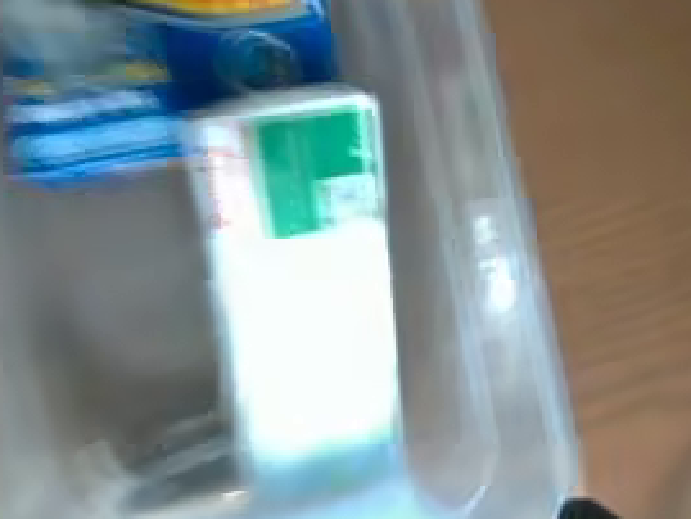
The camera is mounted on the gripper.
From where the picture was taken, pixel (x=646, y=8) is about 33.0 centimeters away.
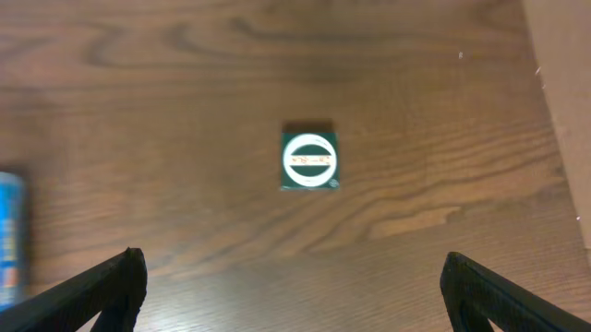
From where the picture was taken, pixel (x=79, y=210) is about 31.6 centimeters away.
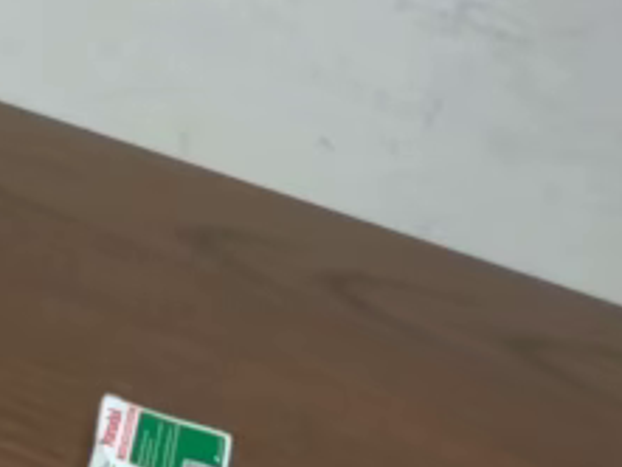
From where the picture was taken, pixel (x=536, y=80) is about 58.7 centimeters away.
